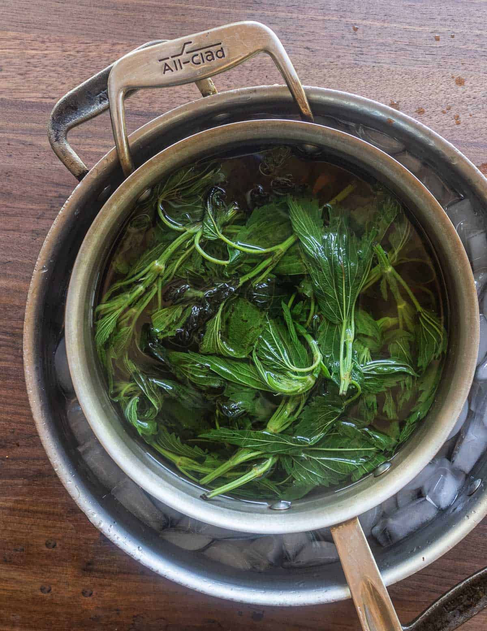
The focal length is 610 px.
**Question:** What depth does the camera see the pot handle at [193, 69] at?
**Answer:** 31.0 cm.

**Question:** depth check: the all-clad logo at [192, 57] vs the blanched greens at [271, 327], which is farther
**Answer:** The blanched greens.

